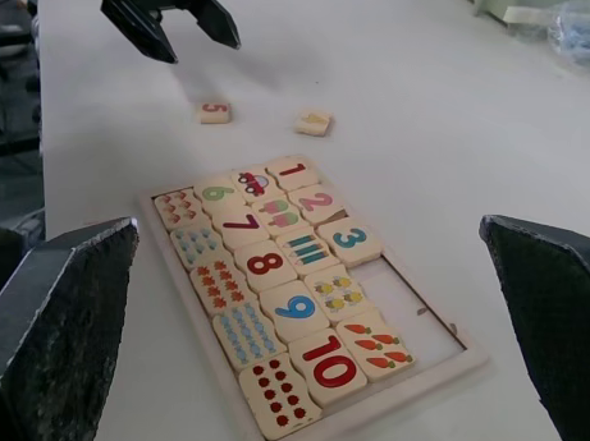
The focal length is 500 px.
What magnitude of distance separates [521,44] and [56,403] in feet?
2.089

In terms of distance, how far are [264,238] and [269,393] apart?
10.2 cm

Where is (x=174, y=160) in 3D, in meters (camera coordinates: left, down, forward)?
(0.092, -0.046, 0.372)

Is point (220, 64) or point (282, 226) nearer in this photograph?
point (282, 226)

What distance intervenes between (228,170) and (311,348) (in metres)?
0.161

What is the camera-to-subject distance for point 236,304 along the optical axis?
26.9 cm

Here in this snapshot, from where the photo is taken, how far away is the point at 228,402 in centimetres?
23.0

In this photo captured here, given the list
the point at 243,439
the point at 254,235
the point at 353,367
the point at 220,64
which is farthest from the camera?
the point at 220,64

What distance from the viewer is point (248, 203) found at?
1.092ft

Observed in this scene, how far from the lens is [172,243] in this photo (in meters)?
0.304

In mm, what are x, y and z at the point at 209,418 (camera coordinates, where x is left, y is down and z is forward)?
(39, 90, 225)

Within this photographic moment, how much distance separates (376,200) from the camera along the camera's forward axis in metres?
0.348

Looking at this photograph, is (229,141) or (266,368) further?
(229,141)

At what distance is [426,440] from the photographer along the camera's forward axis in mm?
226

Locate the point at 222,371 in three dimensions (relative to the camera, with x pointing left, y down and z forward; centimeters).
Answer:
(3.6, 7.3, 24.1)

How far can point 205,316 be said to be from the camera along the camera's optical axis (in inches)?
10.41

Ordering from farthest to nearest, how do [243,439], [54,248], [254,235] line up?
[254,235] → [243,439] → [54,248]

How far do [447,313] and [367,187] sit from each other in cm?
11.6

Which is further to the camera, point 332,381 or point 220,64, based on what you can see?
point 220,64

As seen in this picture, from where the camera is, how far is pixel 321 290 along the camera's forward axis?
0.915 ft

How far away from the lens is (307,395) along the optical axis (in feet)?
0.764

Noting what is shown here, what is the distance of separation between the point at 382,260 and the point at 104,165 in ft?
0.705

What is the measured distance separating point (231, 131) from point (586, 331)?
35.7 cm
